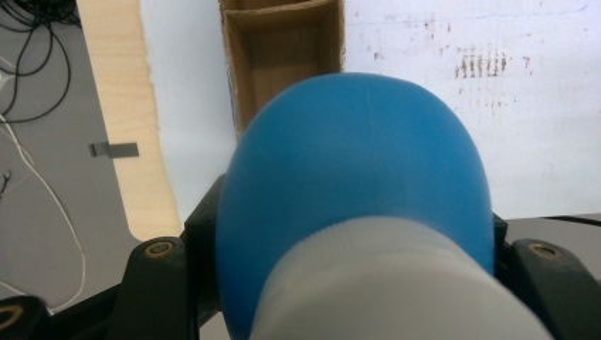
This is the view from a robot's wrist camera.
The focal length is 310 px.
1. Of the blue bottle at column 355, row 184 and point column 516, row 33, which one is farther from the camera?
point column 516, row 33
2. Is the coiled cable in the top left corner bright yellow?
No, the coiled cable in the top left corner is black.
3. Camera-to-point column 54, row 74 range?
103.3 centimeters
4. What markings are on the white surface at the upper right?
Brown smudges and short streaks
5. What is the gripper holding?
It is holding a rounded blue object with a whitish cap-like part, which looks like a bottle.
